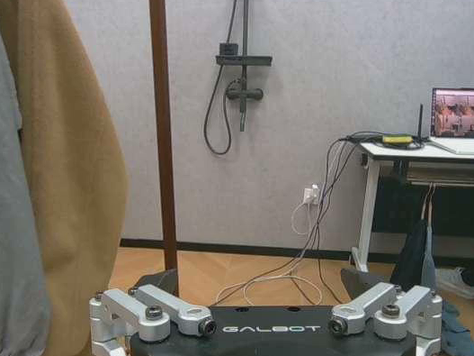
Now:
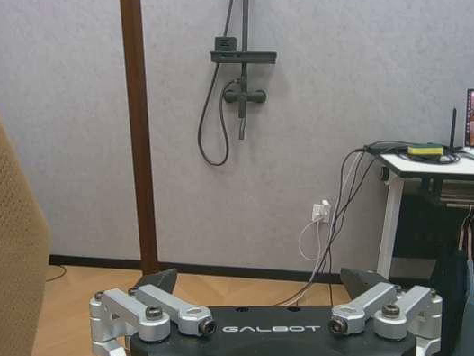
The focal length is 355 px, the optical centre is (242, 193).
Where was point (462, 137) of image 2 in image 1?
[428, 128]
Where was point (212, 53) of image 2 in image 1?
[217, 57]
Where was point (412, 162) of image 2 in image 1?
[385, 149]
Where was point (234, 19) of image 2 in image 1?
[235, 28]
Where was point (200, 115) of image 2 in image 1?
[205, 110]
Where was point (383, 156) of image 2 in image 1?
[362, 144]
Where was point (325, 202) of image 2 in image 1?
[314, 186]
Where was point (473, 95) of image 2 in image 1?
[437, 92]
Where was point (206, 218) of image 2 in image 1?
[210, 201]
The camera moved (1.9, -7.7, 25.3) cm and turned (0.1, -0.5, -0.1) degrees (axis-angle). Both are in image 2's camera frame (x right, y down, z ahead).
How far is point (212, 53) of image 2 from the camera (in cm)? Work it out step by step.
Same point in image 1: (217, 57)
Lens distortion: small
Without the rotation = (217, 57) rotated by (-0.1, 0.5, 0.1) degrees = (220, 58)
Parallax in x = 220 - 212 = 8 px, too small to triangulate
Estimated depth ≈ 146.4 cm
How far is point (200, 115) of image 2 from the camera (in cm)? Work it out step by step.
Same point in image 1: (205, 110)
Lens distortion: small
Without the rotation = (205, 110) rotated by (-0.1, 0.5, 0.1) degrees = (208, 111)
Parallax in x = 208 - 200 = 8 px, too small to triangulate
Estimated depth ≈ 167.3 cm
